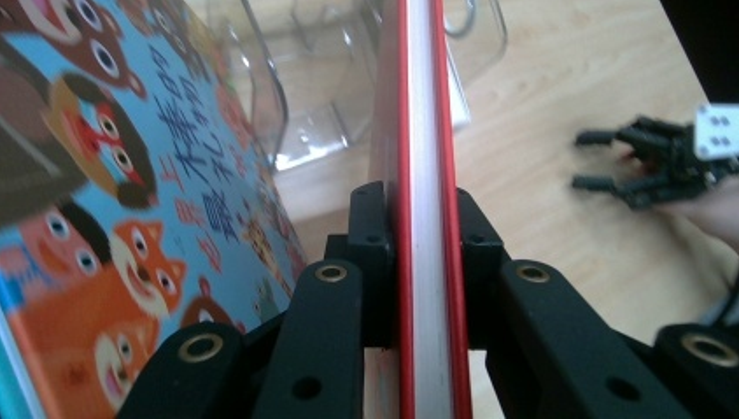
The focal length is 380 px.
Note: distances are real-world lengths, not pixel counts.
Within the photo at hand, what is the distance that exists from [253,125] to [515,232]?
0.287 m

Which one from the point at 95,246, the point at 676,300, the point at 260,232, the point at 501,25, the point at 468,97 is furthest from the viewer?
the point at 676,300

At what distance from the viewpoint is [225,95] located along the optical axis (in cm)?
28.3

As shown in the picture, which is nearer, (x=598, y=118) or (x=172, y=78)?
(x=172, y=78)

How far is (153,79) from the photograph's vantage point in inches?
6.49

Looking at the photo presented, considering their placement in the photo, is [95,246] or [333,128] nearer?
[95,246]

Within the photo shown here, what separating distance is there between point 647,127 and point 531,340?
0.482 metres

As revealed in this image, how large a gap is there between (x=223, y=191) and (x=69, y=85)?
0.091 m

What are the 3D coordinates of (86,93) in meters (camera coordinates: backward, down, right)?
(-0.113, -0.035, -0.085)

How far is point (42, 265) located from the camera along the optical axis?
0.246ft

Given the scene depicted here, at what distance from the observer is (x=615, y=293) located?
0.439 m

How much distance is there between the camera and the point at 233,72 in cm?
33.8

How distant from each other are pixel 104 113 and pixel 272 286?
0.368 ft

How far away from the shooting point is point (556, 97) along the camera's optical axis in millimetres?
468

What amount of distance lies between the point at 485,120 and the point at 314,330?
1.338 feet

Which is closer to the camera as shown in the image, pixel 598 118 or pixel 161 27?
pixel 161 27

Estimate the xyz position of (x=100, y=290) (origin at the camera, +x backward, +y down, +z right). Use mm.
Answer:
(-86, 18, -61)

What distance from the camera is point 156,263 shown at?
11.1cm

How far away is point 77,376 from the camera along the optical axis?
7.1 centimetres

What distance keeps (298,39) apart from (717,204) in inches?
18.01

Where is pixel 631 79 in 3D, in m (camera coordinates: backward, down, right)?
(-0.524, -0.180, 0.364)

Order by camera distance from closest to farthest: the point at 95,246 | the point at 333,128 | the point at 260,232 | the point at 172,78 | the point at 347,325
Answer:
the point at 347,325 < the point at 95,246 < the point at 172,78 < the point at 260,232 < the point at 333,128

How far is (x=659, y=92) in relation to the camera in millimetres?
540
